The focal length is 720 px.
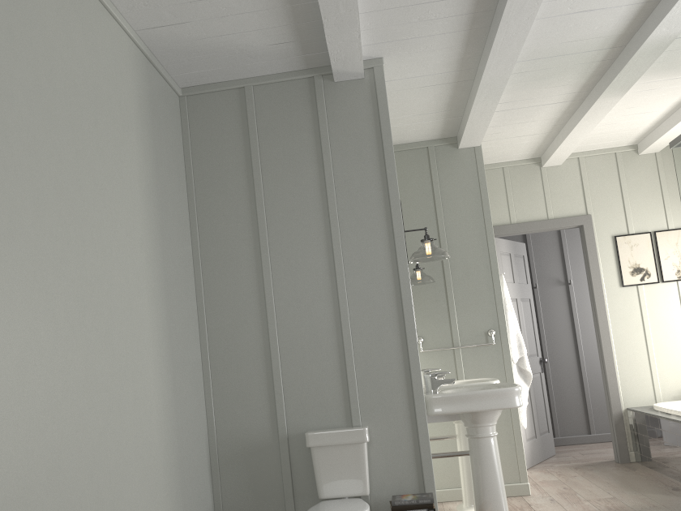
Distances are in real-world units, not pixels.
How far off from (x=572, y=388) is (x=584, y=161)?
8.17 feet

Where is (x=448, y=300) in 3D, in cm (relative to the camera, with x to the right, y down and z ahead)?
(83, 35, 560)

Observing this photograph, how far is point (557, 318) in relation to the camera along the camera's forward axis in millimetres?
7825

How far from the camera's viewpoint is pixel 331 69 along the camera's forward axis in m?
4.06

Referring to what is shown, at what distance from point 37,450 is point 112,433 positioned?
56 centimetres

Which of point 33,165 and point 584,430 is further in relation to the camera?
point 584,430

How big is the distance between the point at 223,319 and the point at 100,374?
56.7 inches

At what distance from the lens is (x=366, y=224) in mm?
3943

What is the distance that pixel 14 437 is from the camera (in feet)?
6.19

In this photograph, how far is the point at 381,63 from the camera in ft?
13.3

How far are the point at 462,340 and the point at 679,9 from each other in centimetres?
275

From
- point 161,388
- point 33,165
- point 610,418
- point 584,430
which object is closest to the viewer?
point 33,165

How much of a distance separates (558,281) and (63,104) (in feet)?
20.9

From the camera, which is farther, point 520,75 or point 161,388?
point 520,75

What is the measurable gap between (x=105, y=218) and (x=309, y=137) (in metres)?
1.57

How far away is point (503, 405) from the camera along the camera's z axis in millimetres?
3924

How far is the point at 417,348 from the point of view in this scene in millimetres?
3824

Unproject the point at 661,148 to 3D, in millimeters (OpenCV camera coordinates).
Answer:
(2828, -940, 6553)

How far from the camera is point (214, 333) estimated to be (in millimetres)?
3919

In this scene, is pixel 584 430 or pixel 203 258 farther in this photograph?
pixel 584 430

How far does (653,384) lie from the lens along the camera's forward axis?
6412 millimetres

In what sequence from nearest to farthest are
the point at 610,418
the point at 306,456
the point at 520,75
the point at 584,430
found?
the point at 306,456, the point at 520,75, the point at 610,418, the point at 584,430

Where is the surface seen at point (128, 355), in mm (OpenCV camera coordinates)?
(-846, 400, 2805)
